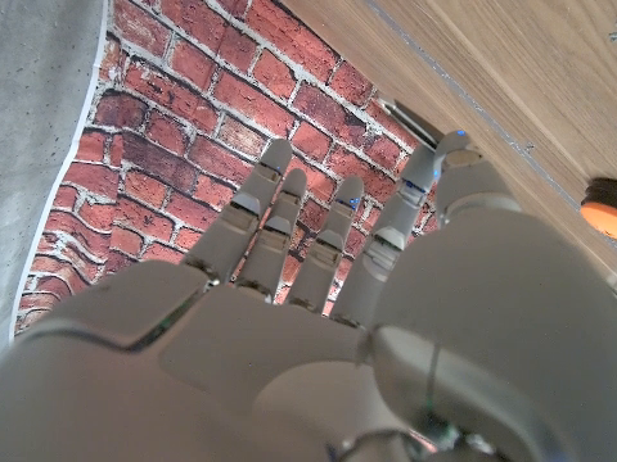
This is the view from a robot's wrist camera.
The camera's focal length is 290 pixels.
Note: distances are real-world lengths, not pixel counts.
From pixel (x=310, y=154), how far is pixel (x=148, y=157)?
Answer:
14.0 inches
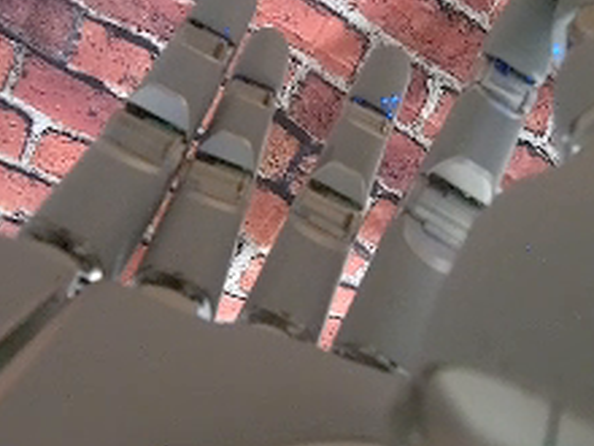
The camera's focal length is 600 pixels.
From pixel (x=49, y=90), how far is pixel (x=22, y=4)?
Answer:
3.5 inches
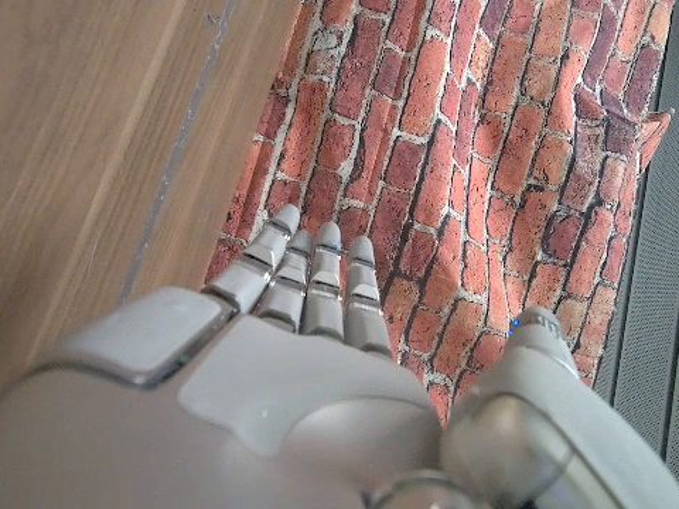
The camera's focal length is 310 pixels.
From pixel (x=650, y=217), how far is pixel (x=147, y=19)?
Answer:
71.8 inches
